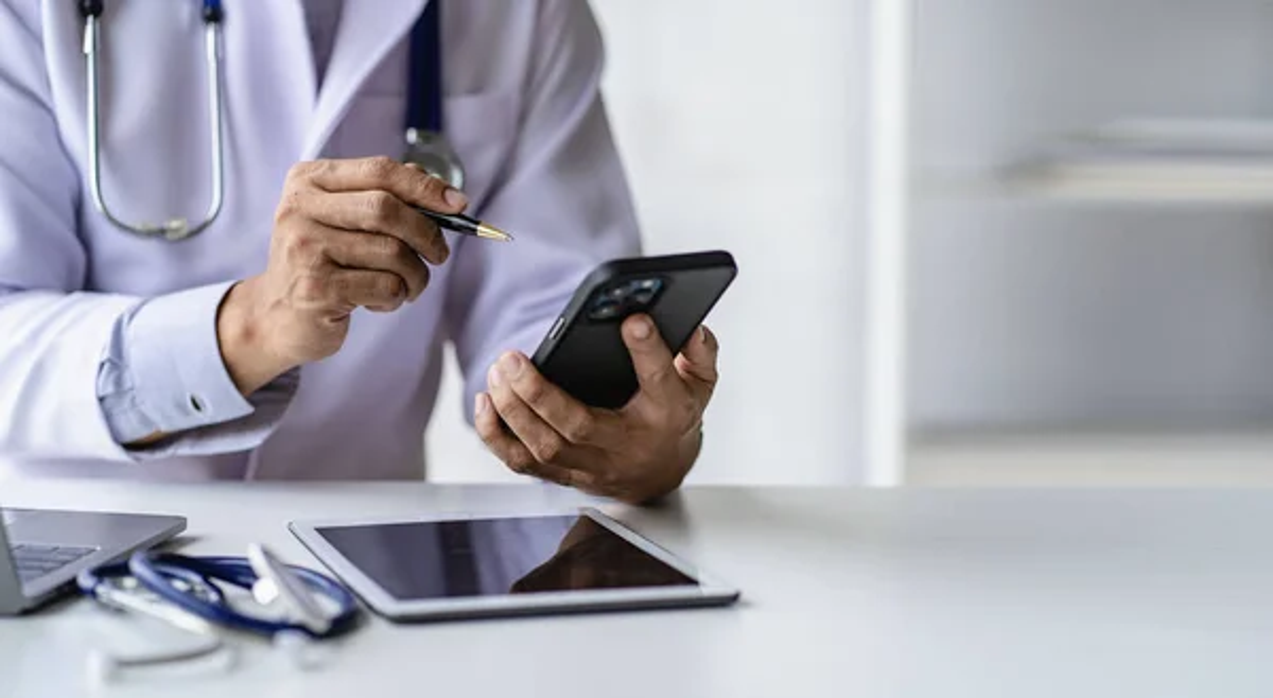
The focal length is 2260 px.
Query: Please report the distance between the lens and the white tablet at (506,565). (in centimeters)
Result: It's roughly 122.9 cm from the lens.
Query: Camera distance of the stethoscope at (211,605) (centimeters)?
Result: Around 110.0 cm.
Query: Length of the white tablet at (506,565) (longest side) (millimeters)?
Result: Roughly 244 mm.
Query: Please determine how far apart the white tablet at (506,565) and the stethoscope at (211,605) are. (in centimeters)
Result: 18.8 cm
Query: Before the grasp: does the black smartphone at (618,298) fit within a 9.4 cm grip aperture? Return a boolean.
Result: True
